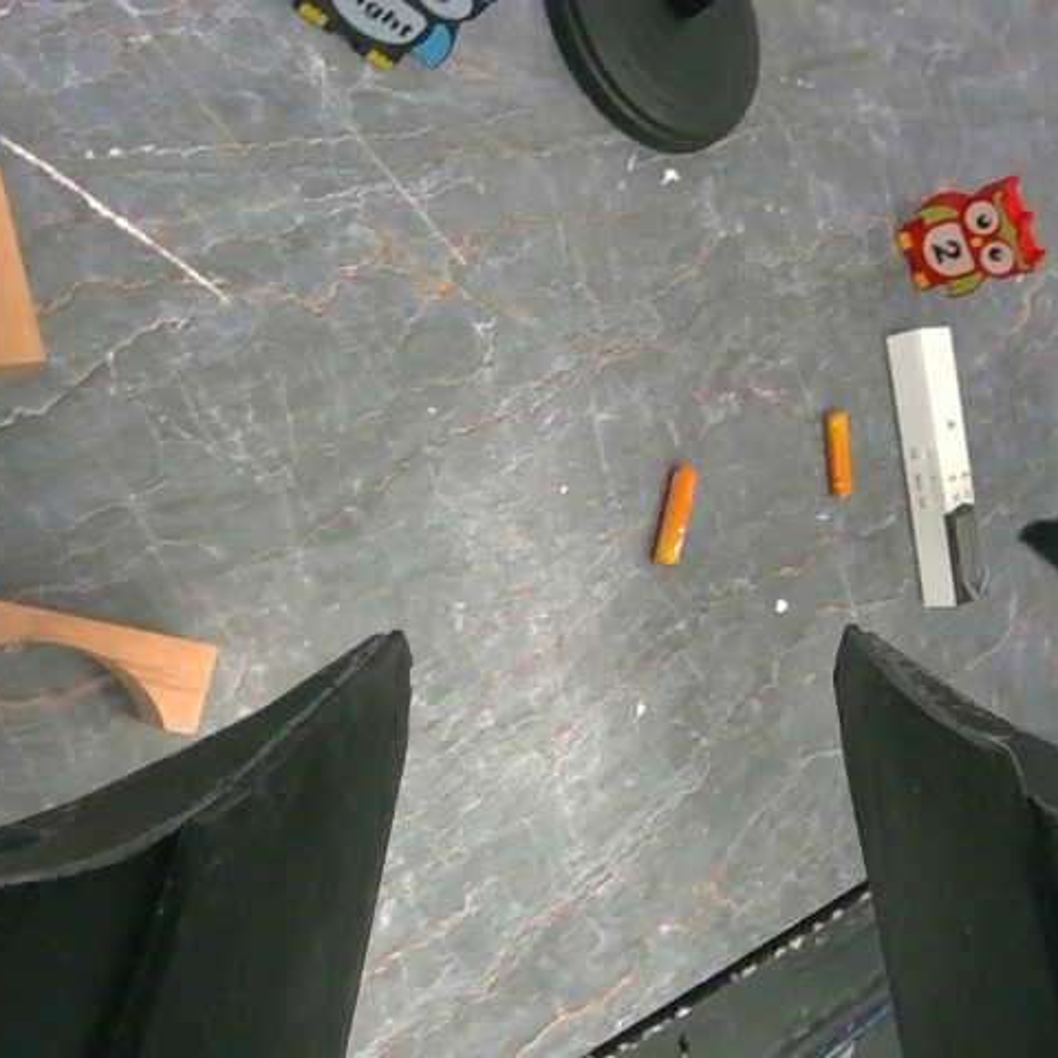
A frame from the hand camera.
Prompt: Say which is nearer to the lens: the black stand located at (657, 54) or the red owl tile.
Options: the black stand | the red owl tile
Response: the black stand

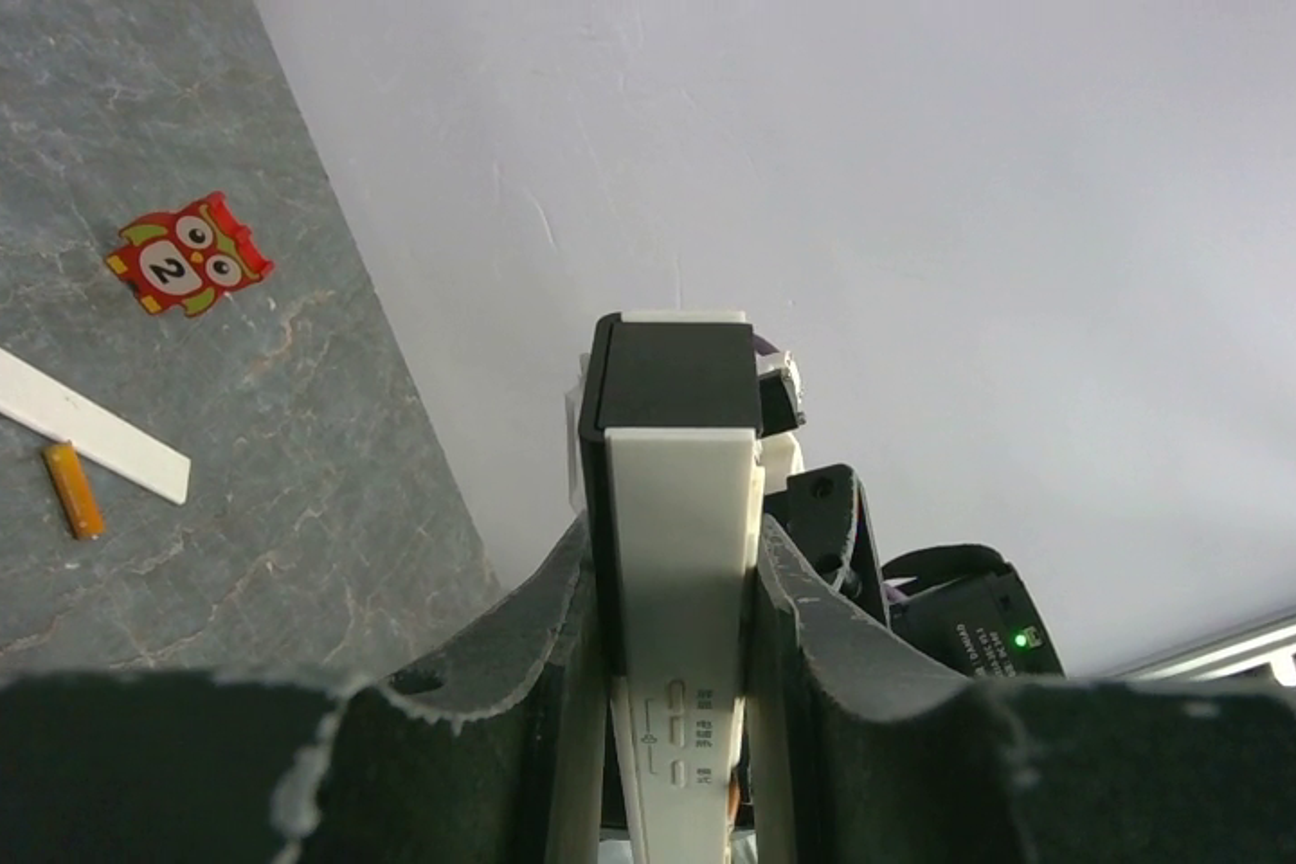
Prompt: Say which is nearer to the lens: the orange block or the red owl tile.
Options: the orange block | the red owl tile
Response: the orange block

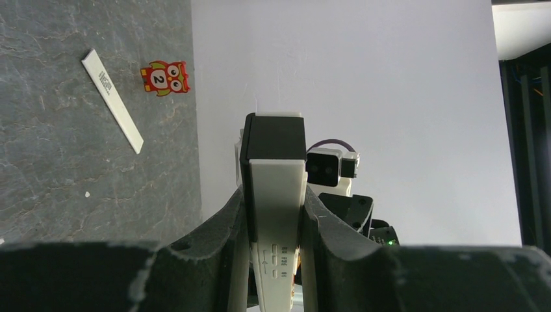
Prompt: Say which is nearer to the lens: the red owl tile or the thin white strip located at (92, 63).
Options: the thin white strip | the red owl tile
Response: the thin white strip

